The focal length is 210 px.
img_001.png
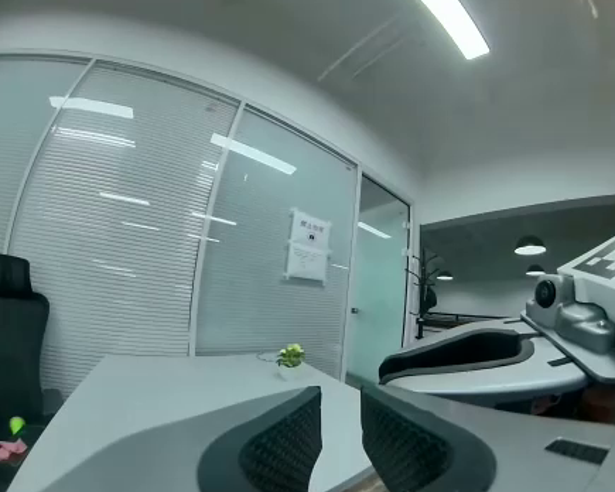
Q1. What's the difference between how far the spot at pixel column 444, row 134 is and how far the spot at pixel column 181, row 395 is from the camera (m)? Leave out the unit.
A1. 1.87

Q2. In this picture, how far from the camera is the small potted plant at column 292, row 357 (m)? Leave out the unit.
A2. 0.81

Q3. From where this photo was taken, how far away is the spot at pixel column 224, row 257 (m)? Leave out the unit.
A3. 1.18

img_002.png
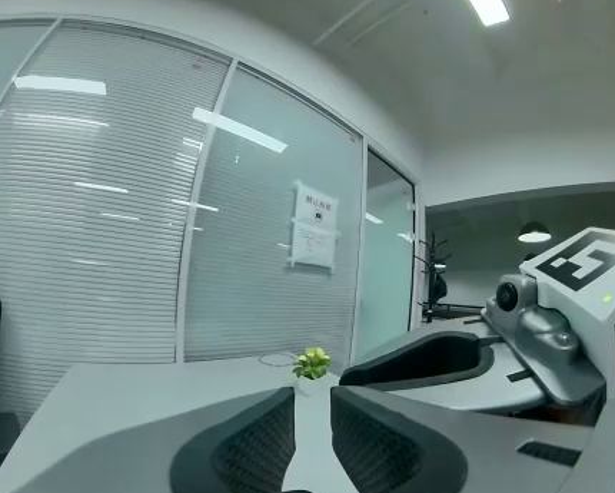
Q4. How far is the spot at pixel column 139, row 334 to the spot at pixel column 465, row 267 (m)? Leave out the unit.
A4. 3.57

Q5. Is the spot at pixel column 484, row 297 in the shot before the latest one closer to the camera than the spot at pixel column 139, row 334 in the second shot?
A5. Nope

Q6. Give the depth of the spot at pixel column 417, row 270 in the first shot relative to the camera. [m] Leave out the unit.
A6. 2.19

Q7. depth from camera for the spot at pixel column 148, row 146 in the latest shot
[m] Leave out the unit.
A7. 0.78

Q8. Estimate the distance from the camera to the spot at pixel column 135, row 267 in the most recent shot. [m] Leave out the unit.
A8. 0.71

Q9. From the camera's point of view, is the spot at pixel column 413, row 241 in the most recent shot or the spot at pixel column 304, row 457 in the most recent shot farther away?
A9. spot at pixel column 413, row 241 in the most recent shot

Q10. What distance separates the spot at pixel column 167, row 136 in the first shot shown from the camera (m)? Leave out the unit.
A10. 1.09

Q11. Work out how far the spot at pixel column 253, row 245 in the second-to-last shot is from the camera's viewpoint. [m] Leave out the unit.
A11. 1.29

